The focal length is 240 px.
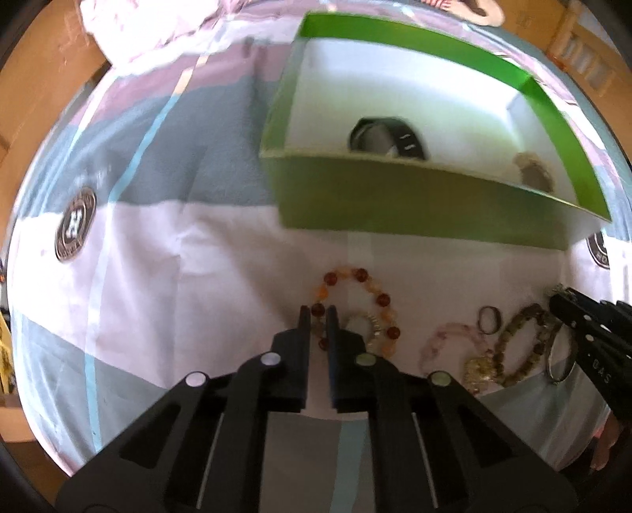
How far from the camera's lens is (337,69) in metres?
0.209

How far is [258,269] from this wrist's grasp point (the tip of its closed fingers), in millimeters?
43

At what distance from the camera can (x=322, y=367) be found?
0.409ft

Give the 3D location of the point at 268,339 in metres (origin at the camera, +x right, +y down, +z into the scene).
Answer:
(-0.027, 0.050, 0.130)

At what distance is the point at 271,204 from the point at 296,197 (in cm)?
4.5

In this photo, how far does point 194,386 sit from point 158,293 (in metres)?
0.102

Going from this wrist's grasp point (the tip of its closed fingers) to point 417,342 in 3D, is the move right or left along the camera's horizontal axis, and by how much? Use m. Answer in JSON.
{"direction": "right", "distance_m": 0.061}

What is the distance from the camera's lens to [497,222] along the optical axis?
4.64 inches

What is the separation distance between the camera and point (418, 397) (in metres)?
0.061

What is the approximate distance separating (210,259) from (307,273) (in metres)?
0.062

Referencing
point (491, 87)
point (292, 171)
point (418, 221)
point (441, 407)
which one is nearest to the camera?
point (441, 407)

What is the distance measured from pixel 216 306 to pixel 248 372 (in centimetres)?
7.5

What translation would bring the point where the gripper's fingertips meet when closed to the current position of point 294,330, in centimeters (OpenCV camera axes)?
(-0.9, -0.2, -3.3)

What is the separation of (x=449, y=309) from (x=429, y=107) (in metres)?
0.194

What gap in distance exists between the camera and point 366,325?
13.3cm

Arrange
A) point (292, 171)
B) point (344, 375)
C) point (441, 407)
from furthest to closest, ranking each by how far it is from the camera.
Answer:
1. point (292, 171)
2. point (344, 375)
3. point (441, 407)

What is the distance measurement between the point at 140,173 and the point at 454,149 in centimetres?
27.9

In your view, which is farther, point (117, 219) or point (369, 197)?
point (117, 219)

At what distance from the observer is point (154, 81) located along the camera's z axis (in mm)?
222

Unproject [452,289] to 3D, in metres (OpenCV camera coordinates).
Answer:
(0.088, 0.025, 0.138)

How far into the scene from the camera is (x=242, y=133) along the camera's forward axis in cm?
17.7

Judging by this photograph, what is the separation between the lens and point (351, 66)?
0.206 m

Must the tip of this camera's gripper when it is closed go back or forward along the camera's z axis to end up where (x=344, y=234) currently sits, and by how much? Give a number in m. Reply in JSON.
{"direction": "forward", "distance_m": 0.019}

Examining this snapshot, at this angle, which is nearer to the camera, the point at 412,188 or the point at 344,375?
the point at 344,375

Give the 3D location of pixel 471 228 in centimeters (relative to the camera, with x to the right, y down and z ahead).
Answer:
(9.8, -1.4, 13.1)

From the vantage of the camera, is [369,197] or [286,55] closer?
[369,197]

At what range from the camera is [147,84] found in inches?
8.76
